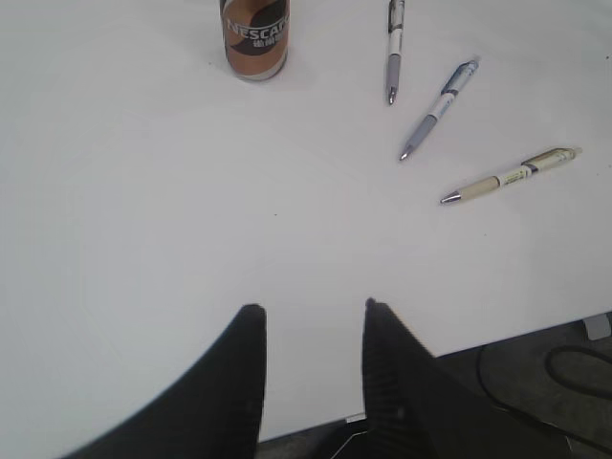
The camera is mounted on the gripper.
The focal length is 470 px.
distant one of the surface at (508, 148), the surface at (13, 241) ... the surface at (508, 148)
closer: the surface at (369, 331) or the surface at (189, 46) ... the surface at (369, 331)
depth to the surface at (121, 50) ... 18 inches
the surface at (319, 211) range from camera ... 16 inches
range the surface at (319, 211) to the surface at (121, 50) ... 10 inches
